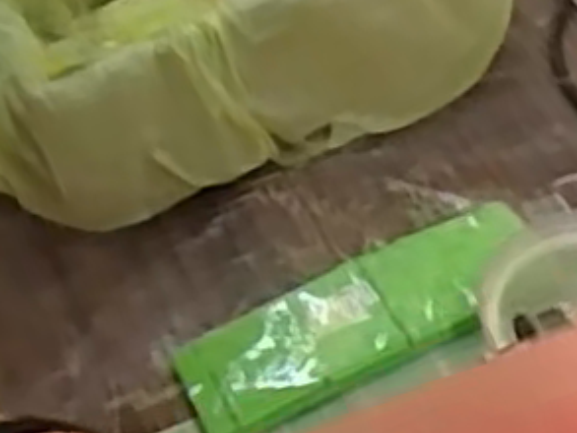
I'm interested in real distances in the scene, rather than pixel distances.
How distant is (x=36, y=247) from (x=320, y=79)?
0.575 ft

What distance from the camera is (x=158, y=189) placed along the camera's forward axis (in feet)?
2.219

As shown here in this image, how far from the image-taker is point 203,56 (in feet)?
2.079

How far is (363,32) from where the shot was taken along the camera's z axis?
0.675m

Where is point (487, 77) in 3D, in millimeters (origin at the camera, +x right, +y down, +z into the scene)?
(115, -80, 737)

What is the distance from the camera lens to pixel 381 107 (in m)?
0.703

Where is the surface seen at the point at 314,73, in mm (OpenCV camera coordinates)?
(13, -75, 676)

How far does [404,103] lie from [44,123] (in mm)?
200

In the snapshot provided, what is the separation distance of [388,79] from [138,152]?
5.64 inches

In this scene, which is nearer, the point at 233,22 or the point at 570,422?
the point at 570,422

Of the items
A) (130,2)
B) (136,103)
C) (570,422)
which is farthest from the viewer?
(130,2)

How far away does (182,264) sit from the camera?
667 mm

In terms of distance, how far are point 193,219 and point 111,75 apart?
0.106 metres

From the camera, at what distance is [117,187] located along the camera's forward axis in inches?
26.16

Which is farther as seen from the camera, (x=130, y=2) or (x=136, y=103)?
(x=130, y=2)

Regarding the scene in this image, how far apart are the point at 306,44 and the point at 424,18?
0.070 m

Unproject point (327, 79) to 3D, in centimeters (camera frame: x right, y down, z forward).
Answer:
(2.1, -7.3, 68.0)

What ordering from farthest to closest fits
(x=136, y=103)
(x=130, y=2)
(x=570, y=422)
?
(x=130, y=2) > (x=136, y=103) > (x=570, y=422)

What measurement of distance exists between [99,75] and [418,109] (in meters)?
0.188

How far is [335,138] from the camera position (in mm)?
706

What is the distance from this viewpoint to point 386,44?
26.92 inches

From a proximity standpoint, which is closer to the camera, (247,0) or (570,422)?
(570,422)

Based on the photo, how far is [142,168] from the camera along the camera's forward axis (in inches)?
26.01
